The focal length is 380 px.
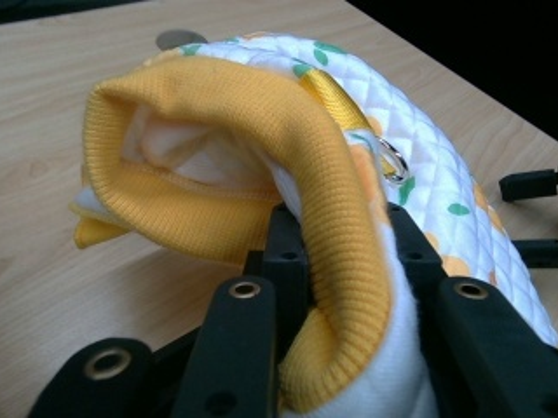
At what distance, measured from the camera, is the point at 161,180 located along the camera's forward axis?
0.111 metres

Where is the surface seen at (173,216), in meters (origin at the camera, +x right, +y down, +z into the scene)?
(-0.029, 0.002, 0.105)

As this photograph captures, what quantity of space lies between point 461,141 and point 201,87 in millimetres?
328

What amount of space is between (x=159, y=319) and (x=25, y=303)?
0.069m

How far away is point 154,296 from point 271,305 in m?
0.169

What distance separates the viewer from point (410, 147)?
0.420 feet

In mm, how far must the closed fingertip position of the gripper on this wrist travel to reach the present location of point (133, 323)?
144

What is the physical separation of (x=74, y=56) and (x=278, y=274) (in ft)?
1.129

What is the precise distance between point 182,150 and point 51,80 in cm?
27.0

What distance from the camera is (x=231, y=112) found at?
0.090 meters

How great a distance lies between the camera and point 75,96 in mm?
305

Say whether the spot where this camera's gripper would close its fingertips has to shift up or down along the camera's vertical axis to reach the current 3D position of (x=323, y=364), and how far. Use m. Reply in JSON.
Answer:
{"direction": "down", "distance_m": 0.021}

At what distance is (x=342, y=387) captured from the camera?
2.58 inches

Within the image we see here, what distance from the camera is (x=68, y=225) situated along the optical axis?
0.237 metres

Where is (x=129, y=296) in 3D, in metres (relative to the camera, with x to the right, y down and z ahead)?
(-0.083, 0.049, 0.216)

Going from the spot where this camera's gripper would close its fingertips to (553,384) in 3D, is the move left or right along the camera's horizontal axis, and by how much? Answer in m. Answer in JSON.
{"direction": "right", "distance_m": 0.021}

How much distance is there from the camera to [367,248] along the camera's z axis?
0.073 metres

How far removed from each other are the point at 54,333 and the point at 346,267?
0.611ft

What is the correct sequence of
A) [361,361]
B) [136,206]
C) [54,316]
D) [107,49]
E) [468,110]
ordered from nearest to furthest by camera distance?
[361,361] < [136,206] < [54,316] < [107,49] < [468,110]

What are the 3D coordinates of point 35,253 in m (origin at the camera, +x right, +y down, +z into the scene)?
(-0.139, 0.026, 0.223)

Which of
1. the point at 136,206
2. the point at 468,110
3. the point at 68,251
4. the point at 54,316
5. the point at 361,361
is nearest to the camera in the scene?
the point at 361,361

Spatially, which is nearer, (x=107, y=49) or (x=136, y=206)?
(x=136, y=206)

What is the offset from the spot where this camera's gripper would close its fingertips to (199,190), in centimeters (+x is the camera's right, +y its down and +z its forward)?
(-3.9, -1.3, 0.1)

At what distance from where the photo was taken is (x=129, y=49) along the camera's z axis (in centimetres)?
35.4

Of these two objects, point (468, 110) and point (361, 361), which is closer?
point (361, 361)

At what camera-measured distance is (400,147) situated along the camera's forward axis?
0.425ft

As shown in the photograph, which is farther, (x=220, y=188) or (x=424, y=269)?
(x=220, y=188)
